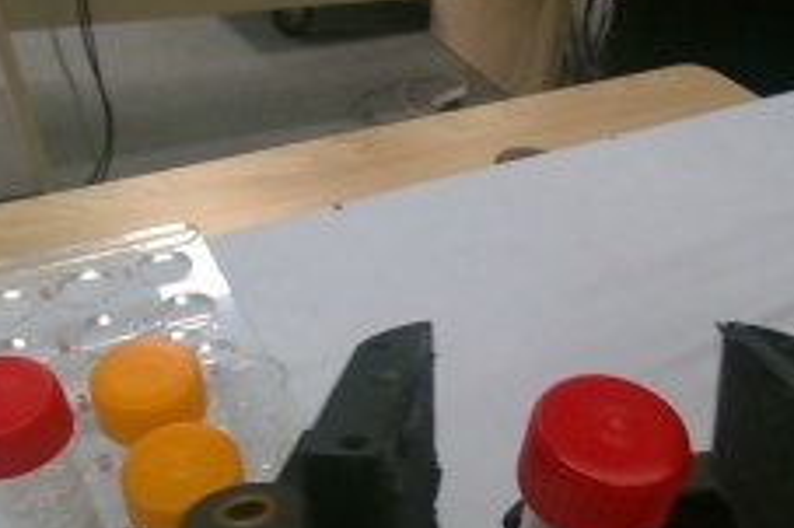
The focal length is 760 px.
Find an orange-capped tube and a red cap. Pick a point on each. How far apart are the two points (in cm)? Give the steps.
Orange-capped tube: pixel (148, 386), depth ≈ 14.6 cm
Red cap: pixel (606, 452), depth ≈ 9.4 cm
Difference across the image ≈ 8.1 cm
Depth difference = 14.6 − 9.4 = 5.2 cm
Distance = √(difference across the image² + depth difference²) = √(8.1² + 5.2²) = 9.6 cm
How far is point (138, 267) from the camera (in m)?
0.246
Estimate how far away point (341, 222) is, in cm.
39.7
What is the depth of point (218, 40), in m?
2.100
